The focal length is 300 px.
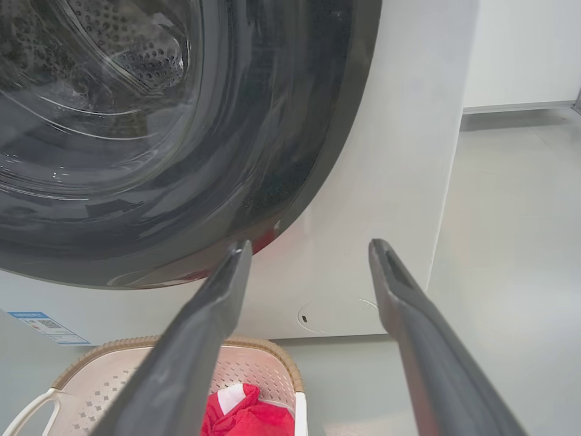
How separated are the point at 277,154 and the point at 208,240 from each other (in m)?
0.109

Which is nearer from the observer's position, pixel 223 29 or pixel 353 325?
pixel 223 29

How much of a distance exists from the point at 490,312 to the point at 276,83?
0.459 meters

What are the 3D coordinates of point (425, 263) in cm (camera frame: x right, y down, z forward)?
(15.4, 5.2, 32.5)

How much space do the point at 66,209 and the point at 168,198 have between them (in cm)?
9.8

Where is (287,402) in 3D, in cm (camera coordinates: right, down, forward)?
(-0.4, 20.6, 32.0)

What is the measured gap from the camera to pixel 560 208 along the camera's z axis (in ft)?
1.815

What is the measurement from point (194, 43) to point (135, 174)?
119 millimetres

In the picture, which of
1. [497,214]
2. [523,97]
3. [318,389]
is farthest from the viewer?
[523,97]

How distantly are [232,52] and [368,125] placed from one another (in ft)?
0.344

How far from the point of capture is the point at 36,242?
29.5cm

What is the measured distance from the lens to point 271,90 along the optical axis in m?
0.204

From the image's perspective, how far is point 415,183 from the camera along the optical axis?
0.260m

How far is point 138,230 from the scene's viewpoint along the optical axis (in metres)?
0.283

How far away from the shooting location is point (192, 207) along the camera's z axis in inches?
10.48

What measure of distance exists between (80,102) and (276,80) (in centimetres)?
17.9

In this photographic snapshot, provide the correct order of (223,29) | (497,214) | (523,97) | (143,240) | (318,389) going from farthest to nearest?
(523,97) > (497,214) > (318,389) > (143,240) > (223,29)

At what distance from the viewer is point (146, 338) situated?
356 millimetres

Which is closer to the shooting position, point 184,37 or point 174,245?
point 184,37

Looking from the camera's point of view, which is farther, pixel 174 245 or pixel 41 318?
pixel 41 318

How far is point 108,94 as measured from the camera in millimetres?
265

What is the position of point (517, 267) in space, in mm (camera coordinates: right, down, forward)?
(396, 85, 479)

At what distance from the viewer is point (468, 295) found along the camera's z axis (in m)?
0.460
